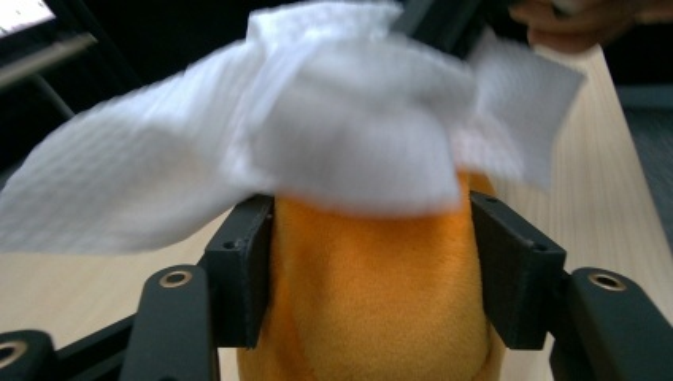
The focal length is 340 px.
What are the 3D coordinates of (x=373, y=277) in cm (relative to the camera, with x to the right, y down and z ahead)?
(0.9, 2.0, 8.1)

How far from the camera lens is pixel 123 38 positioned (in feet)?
4.262

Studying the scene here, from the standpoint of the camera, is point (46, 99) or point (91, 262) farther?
point (46, 99)

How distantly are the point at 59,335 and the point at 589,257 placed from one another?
361mm

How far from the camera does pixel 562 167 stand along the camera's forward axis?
235 millimetres

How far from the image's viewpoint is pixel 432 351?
7.2cm

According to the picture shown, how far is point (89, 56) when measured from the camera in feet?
4.820

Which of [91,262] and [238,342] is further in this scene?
[91,262]

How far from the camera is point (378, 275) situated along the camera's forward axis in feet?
0.265

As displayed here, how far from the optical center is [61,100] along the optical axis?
1.585 m

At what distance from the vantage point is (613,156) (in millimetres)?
229

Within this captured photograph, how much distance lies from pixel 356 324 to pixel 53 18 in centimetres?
182.0

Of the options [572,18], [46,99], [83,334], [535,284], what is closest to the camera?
[535,284]

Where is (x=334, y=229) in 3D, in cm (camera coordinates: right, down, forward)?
(0.0, 1.0, 8.9)

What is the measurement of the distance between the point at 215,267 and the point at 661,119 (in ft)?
4.878

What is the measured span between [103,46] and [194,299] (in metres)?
1.671

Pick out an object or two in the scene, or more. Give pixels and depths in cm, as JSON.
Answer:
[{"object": "soft orange plush toy", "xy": [373, 292], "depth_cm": 7.9}]

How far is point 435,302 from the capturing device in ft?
0.251
